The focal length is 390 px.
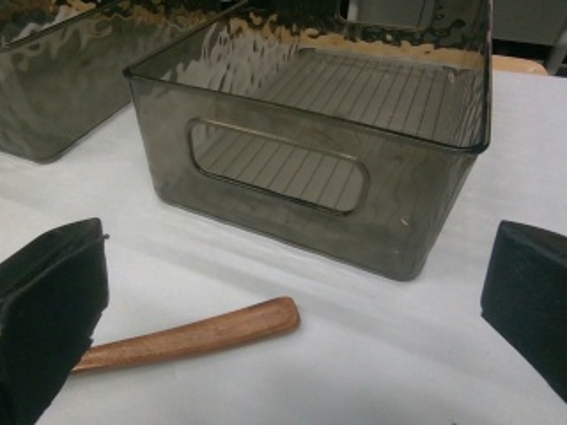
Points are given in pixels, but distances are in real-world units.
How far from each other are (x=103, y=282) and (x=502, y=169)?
0.255m

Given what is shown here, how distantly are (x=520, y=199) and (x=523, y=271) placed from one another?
180 millimetres

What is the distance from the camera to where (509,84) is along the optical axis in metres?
0.345

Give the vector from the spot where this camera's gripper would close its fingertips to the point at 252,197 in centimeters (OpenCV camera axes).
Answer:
(-1.6, -1.4, 7.6)

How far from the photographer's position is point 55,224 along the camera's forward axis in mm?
207

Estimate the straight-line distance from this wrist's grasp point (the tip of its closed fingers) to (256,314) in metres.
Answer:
0.063

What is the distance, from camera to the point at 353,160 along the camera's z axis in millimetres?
153

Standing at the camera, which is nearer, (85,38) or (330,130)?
(330,130)

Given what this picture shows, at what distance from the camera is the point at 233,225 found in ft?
0.685

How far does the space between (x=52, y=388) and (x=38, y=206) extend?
0.619 ft

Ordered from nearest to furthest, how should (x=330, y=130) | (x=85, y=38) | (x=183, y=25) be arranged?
(x=330, y=130) → (x=85, y=38) → (x=183, y=25)

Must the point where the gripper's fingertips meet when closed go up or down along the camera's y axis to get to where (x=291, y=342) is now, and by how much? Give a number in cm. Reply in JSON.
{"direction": "down", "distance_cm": 4.8}

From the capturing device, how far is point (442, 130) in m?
0.286

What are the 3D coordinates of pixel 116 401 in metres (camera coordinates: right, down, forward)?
(-0.064, 0.072, 0.141)

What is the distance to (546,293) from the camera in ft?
0.250

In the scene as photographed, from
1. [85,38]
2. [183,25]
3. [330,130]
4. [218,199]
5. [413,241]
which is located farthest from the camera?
[183,25]

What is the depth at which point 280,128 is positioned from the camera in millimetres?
155

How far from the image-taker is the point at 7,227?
0.666 feet

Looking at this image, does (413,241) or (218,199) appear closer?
(413,241)

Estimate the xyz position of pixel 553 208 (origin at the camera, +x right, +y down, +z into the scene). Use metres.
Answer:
(0.153, -0.003, 0.230)

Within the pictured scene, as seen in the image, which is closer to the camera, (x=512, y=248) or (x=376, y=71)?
(x=512, y=248)

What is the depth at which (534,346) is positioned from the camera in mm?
79

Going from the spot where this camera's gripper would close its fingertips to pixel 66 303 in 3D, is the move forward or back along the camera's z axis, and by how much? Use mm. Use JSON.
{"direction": "back", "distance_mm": 46}

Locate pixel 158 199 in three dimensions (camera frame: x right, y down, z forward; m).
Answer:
(-0.074, -0.008, 0.224)

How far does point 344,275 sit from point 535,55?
1623 mm

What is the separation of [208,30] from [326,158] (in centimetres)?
10.7

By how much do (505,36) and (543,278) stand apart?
1.632 meters
